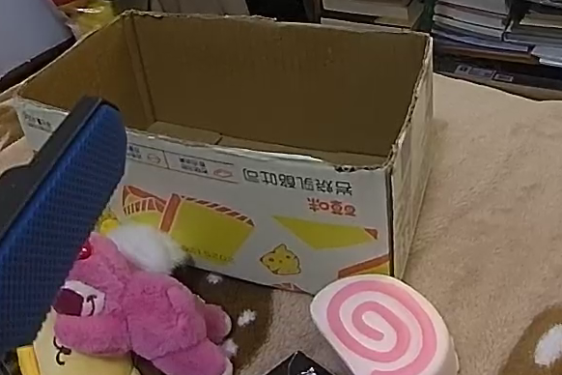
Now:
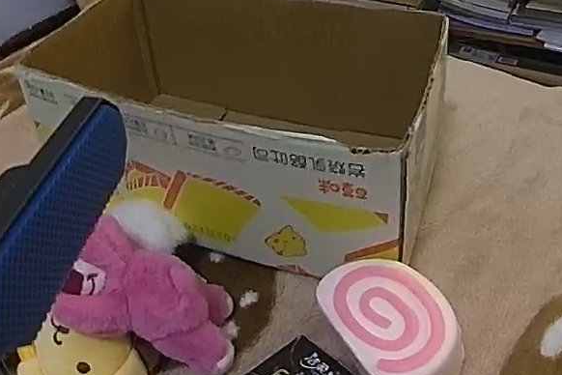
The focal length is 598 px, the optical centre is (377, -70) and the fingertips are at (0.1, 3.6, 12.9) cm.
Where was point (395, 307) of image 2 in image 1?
[387, 320]
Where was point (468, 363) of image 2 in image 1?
[464, 374]
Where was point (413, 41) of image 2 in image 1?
[398, 61]
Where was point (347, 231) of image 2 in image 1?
[338, 248]
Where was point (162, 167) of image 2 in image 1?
[157, 191]
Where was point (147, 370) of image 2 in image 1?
out of view
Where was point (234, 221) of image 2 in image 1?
[229, 242]
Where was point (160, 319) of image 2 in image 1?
[159, 337]
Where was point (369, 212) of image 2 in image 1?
[359, 228]
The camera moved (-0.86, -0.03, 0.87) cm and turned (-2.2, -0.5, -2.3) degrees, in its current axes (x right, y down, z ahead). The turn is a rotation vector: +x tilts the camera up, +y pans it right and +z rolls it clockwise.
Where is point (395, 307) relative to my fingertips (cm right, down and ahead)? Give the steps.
Same point in image 1: (387, 320)
Lens distortion: too large to triangulate
Depth ≈ 24.4 cm
Right of the camera ≈ 0.9 cm
Down from the camera ≈ 18.0 cm
Offset = (right, down, depth) - fingertips = (0.9, 18.0, 24.4) - (0.1, 3.6, 12.9) = (0.8, 14.4, 11.5) cm
If I closed now, would that point be between the fingertips? no
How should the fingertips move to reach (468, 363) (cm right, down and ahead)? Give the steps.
Same point in image 1: (464, 374)
Lens distortion: too large to triangulate
Depth ≈ 24.9 cm
Right of the camera ≈ 4.8 cm
Down from the camera ≈ 22.6 cm
Offset = (right, down, depth) - fingertips = (4.8, 22.6, 24.9) - (0.1, 3.6, 12.9) = (4.7, 19.0, 12.0) cm
If I closed now, would that point be between the fingertips? no
